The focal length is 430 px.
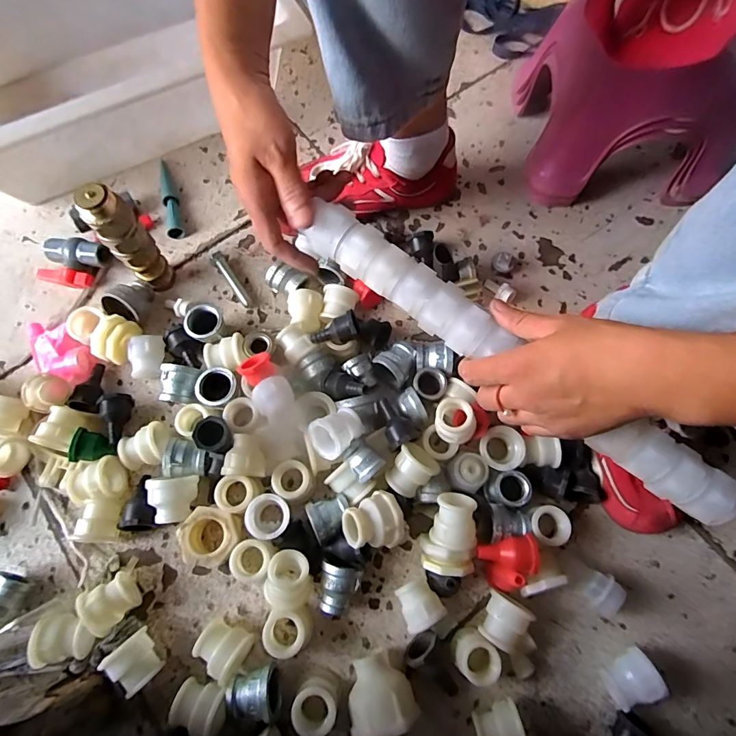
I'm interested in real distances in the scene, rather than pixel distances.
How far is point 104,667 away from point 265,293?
1.272 ft

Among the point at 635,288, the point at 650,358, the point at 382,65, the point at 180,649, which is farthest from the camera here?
the point at 180,649

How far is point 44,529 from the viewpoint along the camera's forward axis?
43.5cm

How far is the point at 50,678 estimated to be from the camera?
0.376m

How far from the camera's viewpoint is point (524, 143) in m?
0.613

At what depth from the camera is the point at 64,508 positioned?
445mm

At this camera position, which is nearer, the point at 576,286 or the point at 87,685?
the point at 87,685

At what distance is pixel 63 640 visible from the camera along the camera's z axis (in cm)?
37.1

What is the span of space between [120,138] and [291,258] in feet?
1.114

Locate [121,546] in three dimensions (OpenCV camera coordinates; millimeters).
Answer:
(-244, 177, 430)

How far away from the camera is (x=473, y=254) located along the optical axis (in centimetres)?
54.9

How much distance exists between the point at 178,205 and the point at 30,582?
445 mm

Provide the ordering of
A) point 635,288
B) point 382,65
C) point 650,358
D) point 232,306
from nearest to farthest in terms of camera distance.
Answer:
point 650,358 → point 382,65 → point 635,288 → point 232,306

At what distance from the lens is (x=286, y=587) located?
385mm

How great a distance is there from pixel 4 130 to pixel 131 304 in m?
0.199

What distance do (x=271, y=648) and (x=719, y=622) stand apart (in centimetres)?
41.8

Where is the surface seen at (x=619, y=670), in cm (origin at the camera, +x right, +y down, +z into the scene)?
(22.4, 27.0, 38.7)

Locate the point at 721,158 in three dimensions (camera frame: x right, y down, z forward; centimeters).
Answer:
(42.1, -24.9, 51.6)

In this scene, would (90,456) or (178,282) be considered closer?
(90,456)

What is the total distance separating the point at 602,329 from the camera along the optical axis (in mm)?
265

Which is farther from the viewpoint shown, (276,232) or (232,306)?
(232,306)

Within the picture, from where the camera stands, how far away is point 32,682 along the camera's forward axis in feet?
1.216

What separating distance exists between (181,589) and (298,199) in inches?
14.76
